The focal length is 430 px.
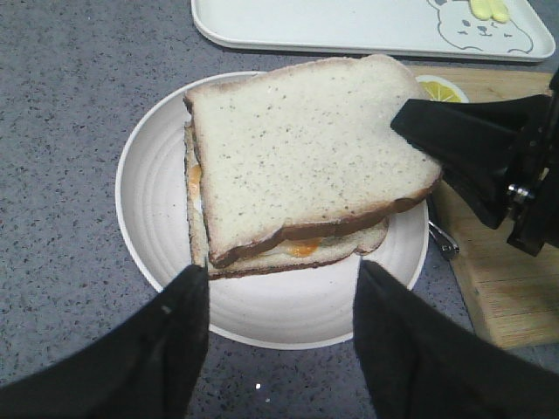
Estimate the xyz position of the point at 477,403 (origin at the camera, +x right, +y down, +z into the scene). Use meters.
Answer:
(0.029, 0.031, 0.063)

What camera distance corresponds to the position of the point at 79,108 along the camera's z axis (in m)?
0.302

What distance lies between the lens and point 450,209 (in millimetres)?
306

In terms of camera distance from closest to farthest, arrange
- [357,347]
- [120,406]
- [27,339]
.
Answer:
[120,406] → [357,347] → [27,339]

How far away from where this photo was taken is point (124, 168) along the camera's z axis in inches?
10.02

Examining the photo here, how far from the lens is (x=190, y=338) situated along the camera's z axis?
0.097 m

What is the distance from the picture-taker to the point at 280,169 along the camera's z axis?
0.231 meters

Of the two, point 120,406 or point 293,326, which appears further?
point 293,326

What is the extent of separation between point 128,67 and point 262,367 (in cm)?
23.9

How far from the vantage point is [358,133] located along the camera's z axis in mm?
242

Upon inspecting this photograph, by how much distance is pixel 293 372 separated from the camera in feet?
0.789

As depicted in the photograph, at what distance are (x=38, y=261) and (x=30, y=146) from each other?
0.081m

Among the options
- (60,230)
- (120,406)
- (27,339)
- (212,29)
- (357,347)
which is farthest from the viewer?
(212,29)

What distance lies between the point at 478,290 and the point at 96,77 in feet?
1.000

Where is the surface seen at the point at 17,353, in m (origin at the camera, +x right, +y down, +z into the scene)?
(-0.133, 0.082, 0.218)

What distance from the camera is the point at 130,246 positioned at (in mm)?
230

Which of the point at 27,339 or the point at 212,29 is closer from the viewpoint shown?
the point at 27,339

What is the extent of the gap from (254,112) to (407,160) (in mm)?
89

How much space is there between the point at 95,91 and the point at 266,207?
17.6cm

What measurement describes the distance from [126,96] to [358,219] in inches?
7.77

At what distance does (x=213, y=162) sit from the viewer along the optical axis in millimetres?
234

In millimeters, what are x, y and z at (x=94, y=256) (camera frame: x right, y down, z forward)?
(-108, 39, 251)

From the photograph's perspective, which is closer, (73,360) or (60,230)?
(73,360)
